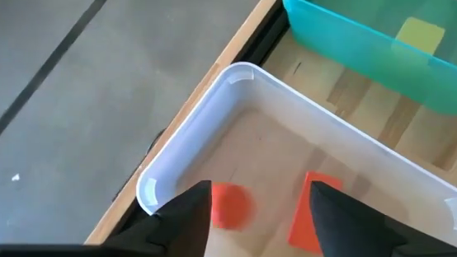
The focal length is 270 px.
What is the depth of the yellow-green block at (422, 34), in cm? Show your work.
Actual size ≈ 3.1 cm
Endpoints: (402, 25), (439, 43)
Size in pixels = √((439 - 402)² + (43 - 25)²) = 41 px
Depth = focal length × actual size / size in pixels = 270 × 3.1 / 41 = 20.4 cm
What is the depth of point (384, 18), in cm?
24.5
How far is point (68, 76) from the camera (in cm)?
102.1
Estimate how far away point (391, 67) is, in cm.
20.5
